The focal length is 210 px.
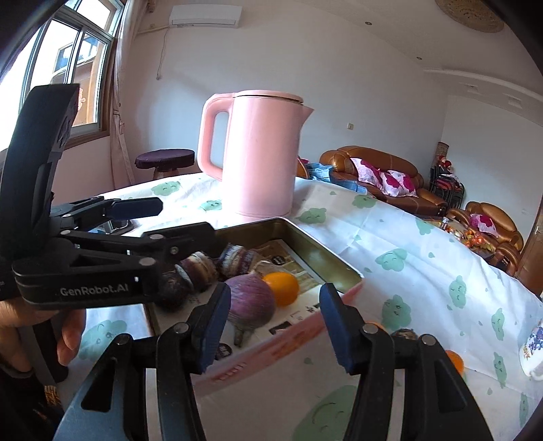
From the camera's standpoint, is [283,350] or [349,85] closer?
[283,350]

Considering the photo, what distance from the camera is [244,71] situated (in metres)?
1.828

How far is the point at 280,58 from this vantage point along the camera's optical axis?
182.2 cm

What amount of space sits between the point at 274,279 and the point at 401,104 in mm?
3785

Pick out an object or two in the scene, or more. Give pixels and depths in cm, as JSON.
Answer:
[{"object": "orange", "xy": [282, 288], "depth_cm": 19.6}, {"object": "bulb", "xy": [251, 305], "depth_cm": 15.4}]

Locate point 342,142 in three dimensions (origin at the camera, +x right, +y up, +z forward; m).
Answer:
(0.960, 1.272, 2.603)

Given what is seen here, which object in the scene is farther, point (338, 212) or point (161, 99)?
point (161, 99)

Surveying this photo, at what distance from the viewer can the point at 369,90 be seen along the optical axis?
2267 millimetres

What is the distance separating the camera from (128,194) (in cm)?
35.1

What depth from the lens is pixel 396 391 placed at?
12.4cm

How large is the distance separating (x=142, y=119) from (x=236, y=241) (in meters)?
2.436

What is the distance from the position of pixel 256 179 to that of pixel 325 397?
310 mm

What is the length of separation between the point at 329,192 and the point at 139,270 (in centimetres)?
40.3

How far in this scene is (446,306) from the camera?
215 millimetres

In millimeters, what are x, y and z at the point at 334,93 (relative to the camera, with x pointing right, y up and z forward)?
(800, 1850, 2211)

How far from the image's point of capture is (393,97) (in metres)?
2.384

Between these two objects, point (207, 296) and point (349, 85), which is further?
point (349, 85)

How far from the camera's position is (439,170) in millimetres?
2870
